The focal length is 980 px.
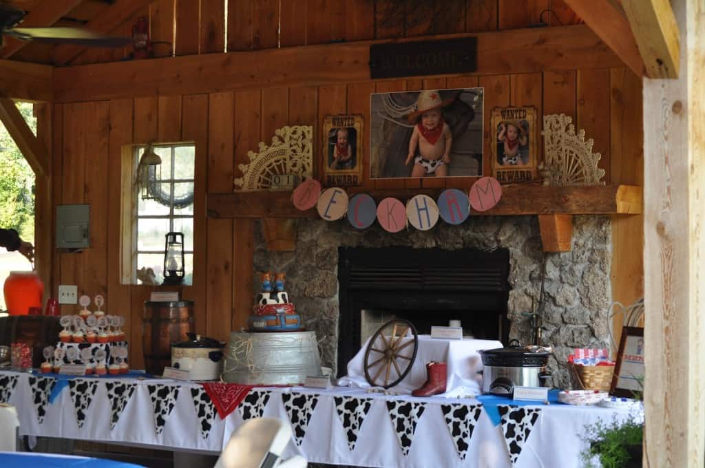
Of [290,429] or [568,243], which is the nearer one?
[290,429]

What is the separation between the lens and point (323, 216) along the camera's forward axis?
651cm

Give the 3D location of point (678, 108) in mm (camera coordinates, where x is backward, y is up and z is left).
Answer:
(-3646, 467, -1212)

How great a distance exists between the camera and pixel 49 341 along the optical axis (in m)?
6.26

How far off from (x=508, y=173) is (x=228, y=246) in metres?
2.10

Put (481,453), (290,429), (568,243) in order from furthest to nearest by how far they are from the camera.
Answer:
(568,243)
(481,453)
(290,429)

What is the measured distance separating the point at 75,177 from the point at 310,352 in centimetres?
302

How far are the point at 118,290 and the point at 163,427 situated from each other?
2228 mm

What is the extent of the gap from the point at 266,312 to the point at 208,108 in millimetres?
2189

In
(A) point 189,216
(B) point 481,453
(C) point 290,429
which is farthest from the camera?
(A) point 189,216

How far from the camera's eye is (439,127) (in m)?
6.46

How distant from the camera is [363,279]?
21.8ft

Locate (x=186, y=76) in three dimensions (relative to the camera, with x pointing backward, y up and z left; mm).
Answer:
(-7230, 1160, 1226)

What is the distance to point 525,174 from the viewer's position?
6.23 meters

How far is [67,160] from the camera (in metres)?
7.66

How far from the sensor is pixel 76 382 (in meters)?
5.73

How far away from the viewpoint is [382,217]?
251 inches

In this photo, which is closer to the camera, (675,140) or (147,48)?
(675,140)

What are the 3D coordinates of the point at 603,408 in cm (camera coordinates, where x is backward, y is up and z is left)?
(-455, -81, -117)

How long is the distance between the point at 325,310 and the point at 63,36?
2.81 m

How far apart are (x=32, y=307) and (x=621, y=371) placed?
3981 mm

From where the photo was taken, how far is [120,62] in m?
7.47

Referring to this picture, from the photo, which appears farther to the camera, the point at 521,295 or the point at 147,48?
the point at 147,48
